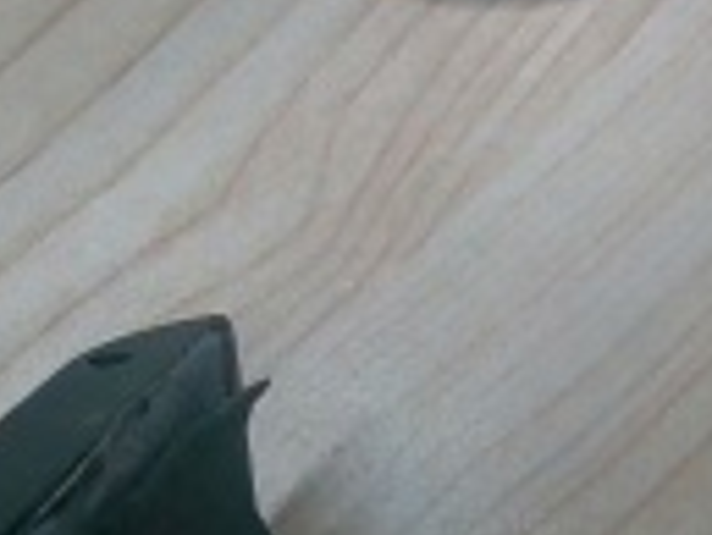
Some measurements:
From this vantage point, how far off is point (648, 377) in millimeters?

106

From this vantage point, how far off is point (245, 162) in millimeters?

127

From this vantage point, how far off is point (654, 460) in millimeters?

102

From this vantage point, how far off is point (587, 278) in millimeters?

113

From this vantage point, how far off is point (311, 223) in millimeters?

121

From this vantage point, how far off is point (565, 317) in millimeters?

111

Checking: how far is point (300, 217) from my camera right now in millimeters?

122

Point (311, 223) and point (648, 377): distance in millimeters?

36

